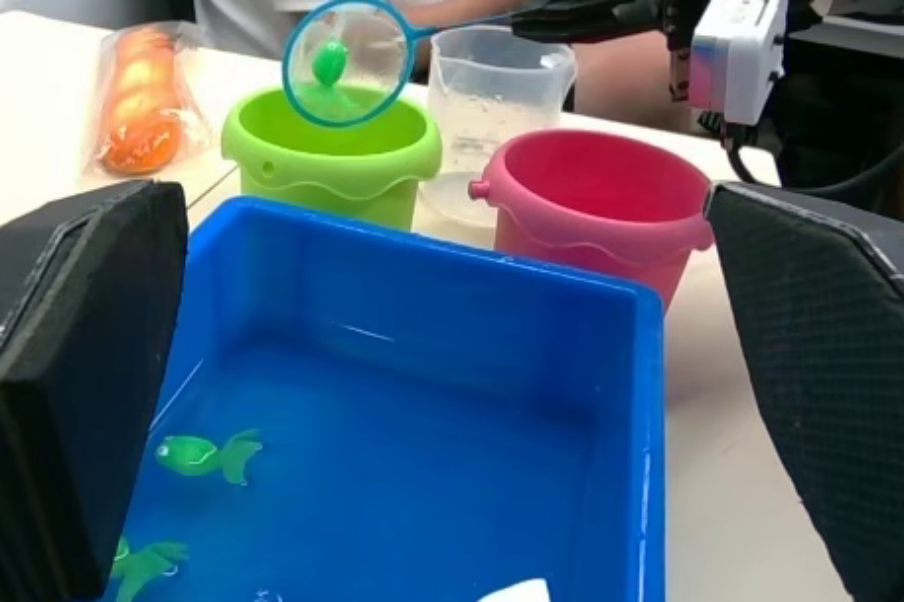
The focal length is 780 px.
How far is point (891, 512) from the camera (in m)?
0.065
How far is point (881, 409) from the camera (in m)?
0.065
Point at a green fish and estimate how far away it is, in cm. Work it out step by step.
Pixel: (194, 456)
Opposite edges: (156, 457), (249, 457)
Span in pixels = 249 − 156 = 93 px
Real span ≈ 3.4 cm
Depth = focal length × real span / span in pixels = 780 × 3.4 / 93 = 28.5 cm
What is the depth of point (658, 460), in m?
0.230
